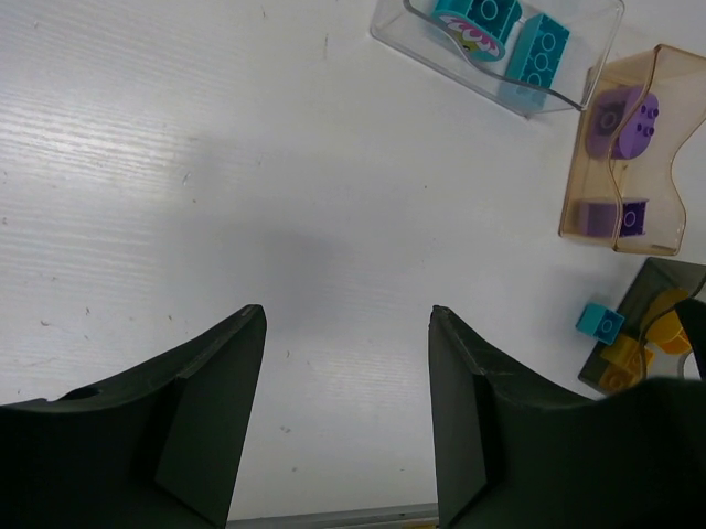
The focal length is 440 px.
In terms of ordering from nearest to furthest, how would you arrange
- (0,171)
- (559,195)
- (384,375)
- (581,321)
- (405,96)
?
(0,171) → (405,96) → (384,375) → (559,195) → (581,321)

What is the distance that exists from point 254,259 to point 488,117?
222mm

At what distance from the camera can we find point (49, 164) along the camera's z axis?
0.860ft

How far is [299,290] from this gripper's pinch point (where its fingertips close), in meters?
0.187

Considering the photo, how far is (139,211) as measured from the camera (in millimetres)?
284

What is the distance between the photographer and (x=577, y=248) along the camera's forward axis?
1.377 feet

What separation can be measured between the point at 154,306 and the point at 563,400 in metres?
0.286

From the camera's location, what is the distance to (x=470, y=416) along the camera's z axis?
0.086 m

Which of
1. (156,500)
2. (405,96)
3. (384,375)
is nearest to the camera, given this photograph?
(156,500)

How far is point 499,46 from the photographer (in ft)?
1.001

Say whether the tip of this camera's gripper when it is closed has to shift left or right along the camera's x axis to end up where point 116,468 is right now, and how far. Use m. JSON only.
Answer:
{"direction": "left", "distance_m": 0.027}

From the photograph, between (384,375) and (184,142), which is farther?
(384,375)

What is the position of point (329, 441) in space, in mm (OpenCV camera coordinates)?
(-20, 148, 370)

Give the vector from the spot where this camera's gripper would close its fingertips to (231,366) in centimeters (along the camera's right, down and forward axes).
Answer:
(-2.5, 0.8, -4.0)

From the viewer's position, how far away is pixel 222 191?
29.9cm

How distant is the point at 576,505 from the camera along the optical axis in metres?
0.052

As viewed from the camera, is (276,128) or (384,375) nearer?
(276,128)

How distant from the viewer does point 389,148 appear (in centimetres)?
33.4

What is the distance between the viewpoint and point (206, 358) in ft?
0.311

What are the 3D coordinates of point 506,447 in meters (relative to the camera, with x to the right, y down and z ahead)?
(0.024, 0.028, 0.066)

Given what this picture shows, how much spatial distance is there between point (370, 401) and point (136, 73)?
301 mm

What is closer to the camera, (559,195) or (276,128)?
(276,128)

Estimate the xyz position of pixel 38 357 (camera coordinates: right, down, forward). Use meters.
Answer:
(-0.207, 0.059, 0.281)

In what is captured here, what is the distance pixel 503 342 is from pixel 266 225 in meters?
0.250

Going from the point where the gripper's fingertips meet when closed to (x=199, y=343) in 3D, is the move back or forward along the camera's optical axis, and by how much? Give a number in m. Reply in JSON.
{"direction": "back", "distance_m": 0.043}

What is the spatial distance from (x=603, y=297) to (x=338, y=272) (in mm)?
293

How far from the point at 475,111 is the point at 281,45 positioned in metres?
0.162
